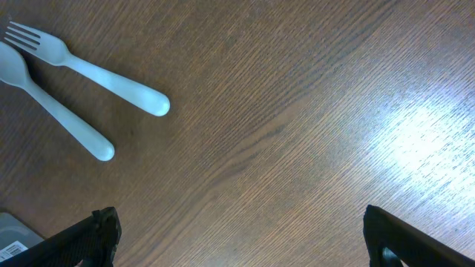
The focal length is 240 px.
**A vertical line starts at the photo's centre and slides sideways. To cross the pale plastic spoon at (13, 70) before reaching a side edge, which way should it slide, right or left?**
left

**If the gripper was sweeping leftward in the camera view to line up with the fork at (50, 50) and stopped now, which describes its error, overshot or stopped short?**
stopped short

**Which sideways direction, left or right, would bring the gripper nearer to the fork at (50, 50) as the camera sees it?**
left

